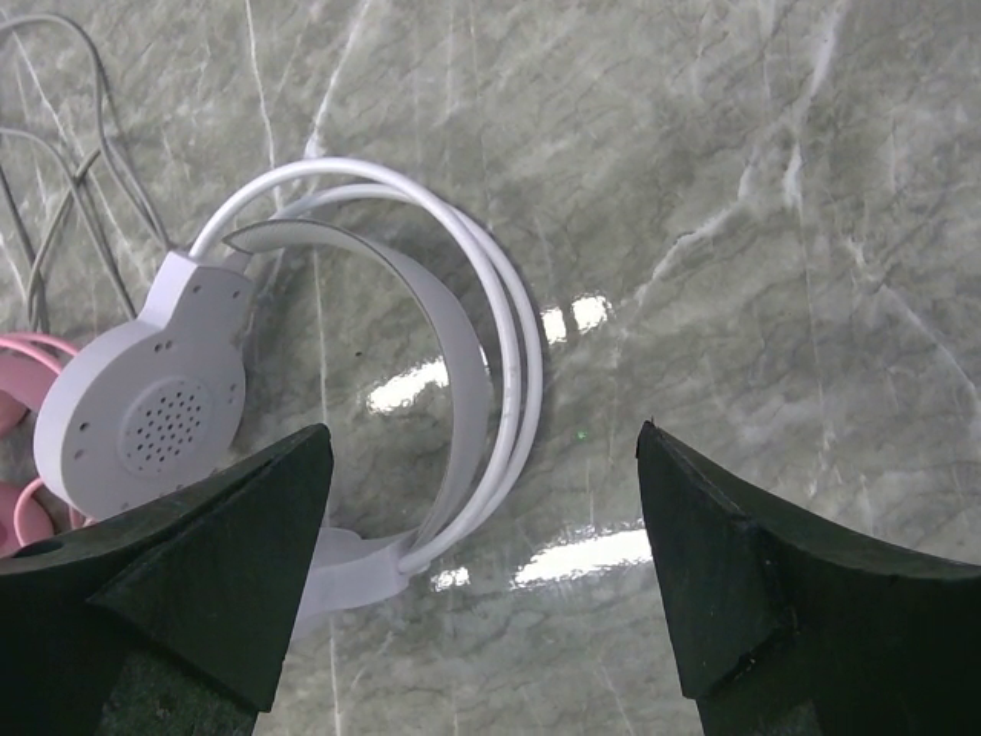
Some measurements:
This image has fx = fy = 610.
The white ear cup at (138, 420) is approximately 12.1 centimeters in width.
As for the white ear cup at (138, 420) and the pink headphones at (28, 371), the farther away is the pink headphones.
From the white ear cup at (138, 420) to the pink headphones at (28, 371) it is 14.0 centimeters.
